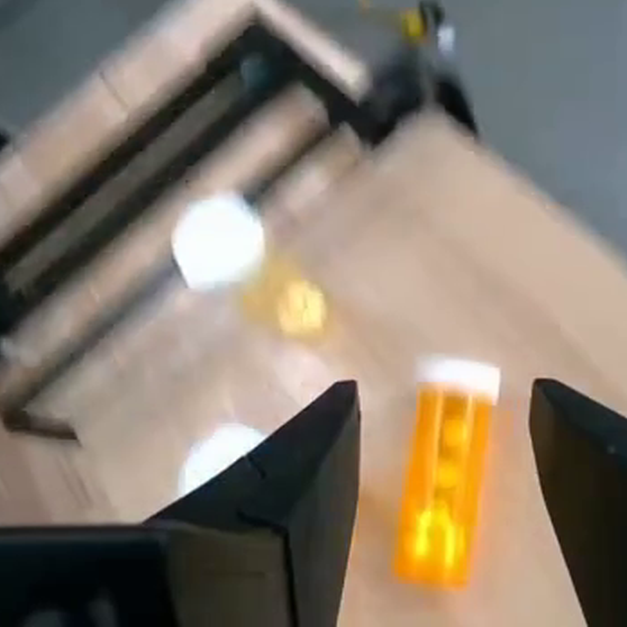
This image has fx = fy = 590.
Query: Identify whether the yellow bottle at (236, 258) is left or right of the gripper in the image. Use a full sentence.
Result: Measured against the claw, the yellow bottle at (236, 258) lies left.
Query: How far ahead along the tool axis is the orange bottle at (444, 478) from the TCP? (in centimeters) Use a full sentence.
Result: The along-axis distance from the fingertips to the orange bottle at (444, 478) works out to 4.9 centimeters.
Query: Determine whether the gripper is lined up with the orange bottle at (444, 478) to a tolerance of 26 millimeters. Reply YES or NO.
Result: NO
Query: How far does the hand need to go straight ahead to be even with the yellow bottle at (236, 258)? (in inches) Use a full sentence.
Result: The approach-axis offset between the TCP and the yellow bottle at (236, 258) is 2.5 inches.
